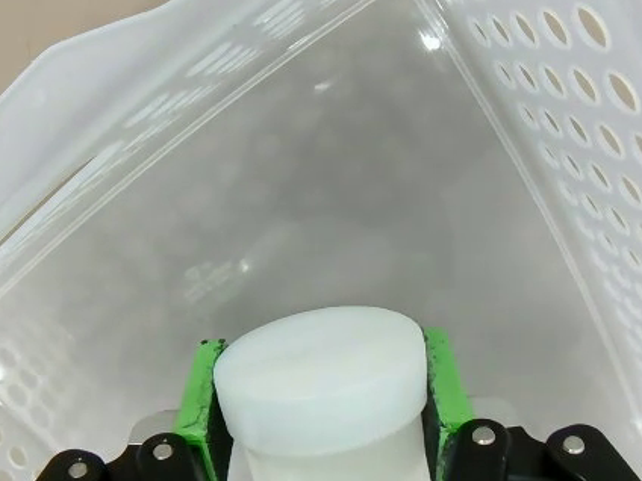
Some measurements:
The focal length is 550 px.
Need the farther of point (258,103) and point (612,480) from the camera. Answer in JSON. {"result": "point (258,103)"}
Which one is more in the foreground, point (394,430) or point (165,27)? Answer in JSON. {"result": "point (165,27)"}
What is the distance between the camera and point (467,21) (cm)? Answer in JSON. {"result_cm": 12.5}
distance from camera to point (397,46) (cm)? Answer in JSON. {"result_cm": 13.3}
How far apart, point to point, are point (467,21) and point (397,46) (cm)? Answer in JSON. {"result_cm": 1.9}
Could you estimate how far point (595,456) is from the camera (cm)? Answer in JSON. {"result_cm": 8.8}
